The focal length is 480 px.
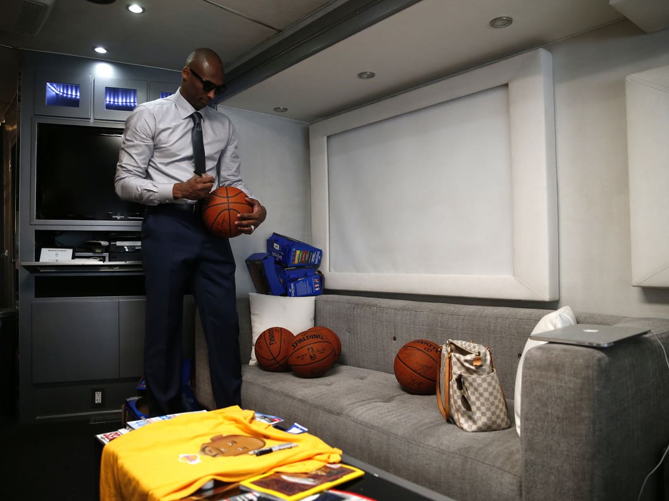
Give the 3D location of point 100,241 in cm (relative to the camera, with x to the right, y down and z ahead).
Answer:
(-169, -7, 342)

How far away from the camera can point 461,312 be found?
8.00ft

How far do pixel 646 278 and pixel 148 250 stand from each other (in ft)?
7.69

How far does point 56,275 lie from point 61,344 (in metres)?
0.55

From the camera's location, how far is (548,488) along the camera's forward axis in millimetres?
1313

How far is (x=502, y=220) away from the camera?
2.63m

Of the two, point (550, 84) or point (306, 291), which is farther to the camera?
point (306, 291)

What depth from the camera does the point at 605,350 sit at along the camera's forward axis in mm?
1311

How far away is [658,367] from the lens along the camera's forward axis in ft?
5.07

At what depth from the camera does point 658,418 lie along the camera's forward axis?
1552mm

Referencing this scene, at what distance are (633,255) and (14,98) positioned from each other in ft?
17.3

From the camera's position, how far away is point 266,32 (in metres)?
2.92

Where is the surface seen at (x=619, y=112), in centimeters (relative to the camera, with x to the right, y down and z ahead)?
(131, -64, 224)

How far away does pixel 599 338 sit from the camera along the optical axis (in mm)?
1334

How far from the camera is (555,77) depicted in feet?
8.13

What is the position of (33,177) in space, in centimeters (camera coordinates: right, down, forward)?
(-206, -50, 323)

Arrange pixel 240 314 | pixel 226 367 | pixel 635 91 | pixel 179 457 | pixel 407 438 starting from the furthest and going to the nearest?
pixel 240 314 > pixel 226 367 > pixel 635 91 > pixel 407 438 > pixel 179 457

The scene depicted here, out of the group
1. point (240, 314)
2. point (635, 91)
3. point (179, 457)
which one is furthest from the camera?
point (240, 314)

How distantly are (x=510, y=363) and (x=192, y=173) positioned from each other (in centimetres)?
190

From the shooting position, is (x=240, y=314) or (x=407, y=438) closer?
(x=407, y=438)

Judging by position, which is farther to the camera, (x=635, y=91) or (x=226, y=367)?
(x=226, y=367)

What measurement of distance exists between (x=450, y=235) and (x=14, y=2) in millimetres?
2712

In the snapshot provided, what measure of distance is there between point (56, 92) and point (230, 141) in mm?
1477
